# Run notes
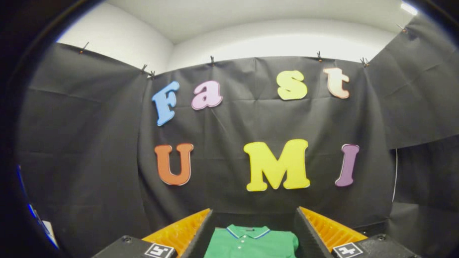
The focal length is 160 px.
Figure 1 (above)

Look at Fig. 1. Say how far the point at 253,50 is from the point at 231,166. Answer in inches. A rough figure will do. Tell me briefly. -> Around 44 inches, point to point.
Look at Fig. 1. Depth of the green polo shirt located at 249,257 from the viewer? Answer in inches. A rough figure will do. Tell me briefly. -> I'd say 12 inches.
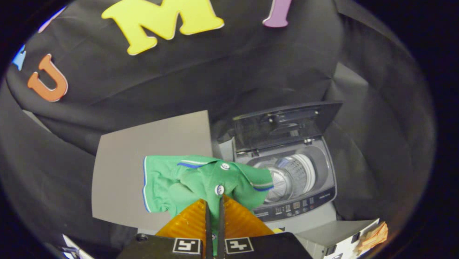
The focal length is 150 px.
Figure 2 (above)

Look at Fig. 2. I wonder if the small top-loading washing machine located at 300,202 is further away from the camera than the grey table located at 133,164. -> yes
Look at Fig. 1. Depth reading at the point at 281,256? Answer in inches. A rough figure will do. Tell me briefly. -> About 12 inches.
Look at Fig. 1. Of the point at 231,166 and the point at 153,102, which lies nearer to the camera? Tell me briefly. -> The closer one is the point at 231,166.
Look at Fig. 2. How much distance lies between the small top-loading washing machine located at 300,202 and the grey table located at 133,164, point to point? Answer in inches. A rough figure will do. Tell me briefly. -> 21 inches
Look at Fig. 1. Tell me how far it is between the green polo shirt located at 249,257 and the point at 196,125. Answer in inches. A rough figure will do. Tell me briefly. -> Estimated: 33 inches.
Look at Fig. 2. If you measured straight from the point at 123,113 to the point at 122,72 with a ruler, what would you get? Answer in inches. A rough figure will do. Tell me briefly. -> ~12 inches
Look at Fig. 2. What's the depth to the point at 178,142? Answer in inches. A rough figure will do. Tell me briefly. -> I'd estimate 13 inches.
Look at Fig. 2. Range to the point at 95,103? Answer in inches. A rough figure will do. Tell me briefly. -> 20 inches from the camera.
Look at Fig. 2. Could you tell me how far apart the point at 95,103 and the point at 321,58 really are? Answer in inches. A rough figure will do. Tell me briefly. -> About 46 inches, straight-line.
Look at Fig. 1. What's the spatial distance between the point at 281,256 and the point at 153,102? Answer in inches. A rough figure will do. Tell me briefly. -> I get 50 inches.
